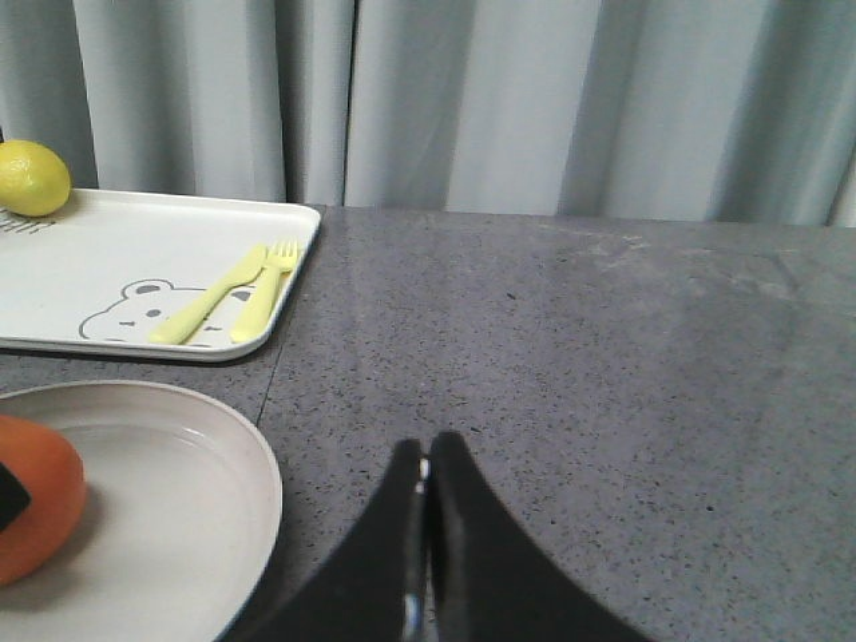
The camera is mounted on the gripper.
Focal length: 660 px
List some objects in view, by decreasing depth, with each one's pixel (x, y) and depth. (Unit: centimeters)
1. yellow round fruit: [35, 181], 56.6 cm
2. yellow plastic fork: [282, 257], 54.5 cm
3. white tray: [94, 276], 50.8 cm
4. yellow plastic knife: [179, 325], 44.2 cm
5. white plate: [179, 524], 30.5 cm
6. orange round object: [44, 464], 26.6 cm

